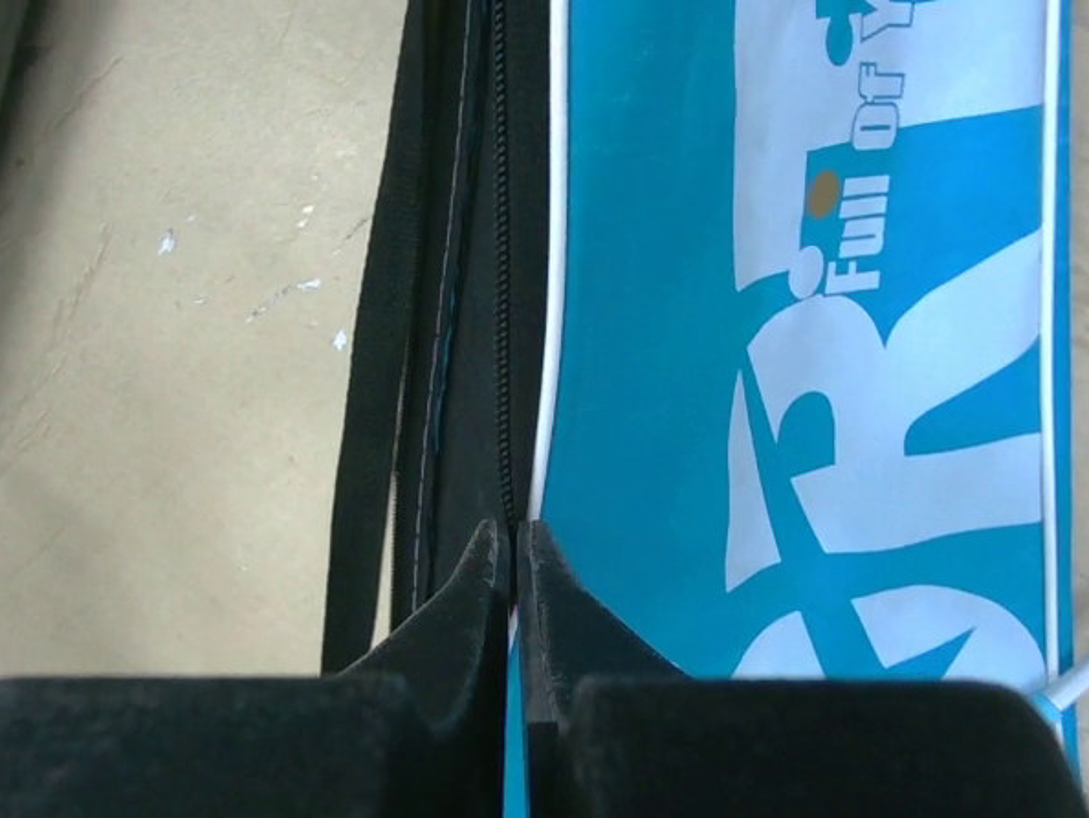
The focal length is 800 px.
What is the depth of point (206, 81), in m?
0.27
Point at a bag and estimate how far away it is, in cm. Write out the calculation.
Location: (710, 347)
Opposite edges: (356, 323), (1065, 347)
Size in pixels = sqrt((1065 - 356)^2 + (347 - 323)^2) = 709 px
Actual size ≈ 22.3 cm
Depth = focal length * actual size / size in pixels = 800 * 22.3 / 709 = 25.2 cm
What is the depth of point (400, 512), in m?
0.27
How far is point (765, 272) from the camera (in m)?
0.23
